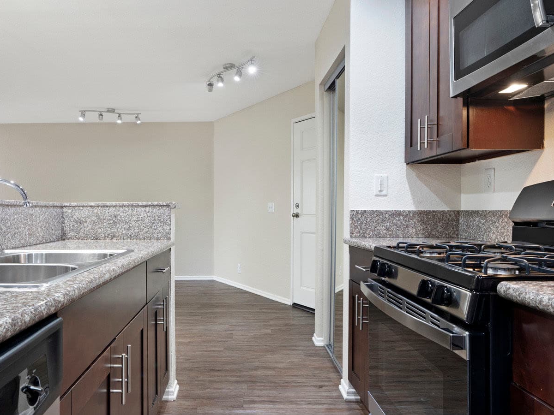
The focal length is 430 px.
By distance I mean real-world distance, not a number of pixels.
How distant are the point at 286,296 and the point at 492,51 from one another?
3.44m

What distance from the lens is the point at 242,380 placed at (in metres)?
2.48

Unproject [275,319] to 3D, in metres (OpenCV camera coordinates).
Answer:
(-0.03, 1.01, 3.88)

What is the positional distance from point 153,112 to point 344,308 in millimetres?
4080

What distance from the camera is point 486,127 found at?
5.89 ft

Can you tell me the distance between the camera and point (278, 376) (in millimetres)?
2569

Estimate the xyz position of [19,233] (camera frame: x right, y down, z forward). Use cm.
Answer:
(-115, 11, 180)

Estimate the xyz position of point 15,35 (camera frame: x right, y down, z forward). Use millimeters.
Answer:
(-1896, -1250, 2912)

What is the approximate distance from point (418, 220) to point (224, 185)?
3.79 metres

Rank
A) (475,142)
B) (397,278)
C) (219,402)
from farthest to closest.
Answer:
(219,402) → (475,142) → (397,278)

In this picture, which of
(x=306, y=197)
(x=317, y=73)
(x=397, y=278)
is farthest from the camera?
(x=306, y=197)

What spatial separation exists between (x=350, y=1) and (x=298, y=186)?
90.7 inches

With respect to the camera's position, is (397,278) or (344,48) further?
(344,48)

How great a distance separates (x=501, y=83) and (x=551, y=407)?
111 centimetres

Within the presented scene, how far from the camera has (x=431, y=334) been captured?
4.06 feet

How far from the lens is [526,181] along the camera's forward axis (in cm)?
190

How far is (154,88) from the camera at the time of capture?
4.36m

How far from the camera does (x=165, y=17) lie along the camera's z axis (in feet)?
9.19

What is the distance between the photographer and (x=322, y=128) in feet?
10.2

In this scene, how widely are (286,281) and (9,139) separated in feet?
14.8

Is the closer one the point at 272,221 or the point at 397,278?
the point at 397,278

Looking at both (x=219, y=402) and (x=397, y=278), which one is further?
(x=219, y=402)

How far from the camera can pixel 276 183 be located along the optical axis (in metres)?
4.74
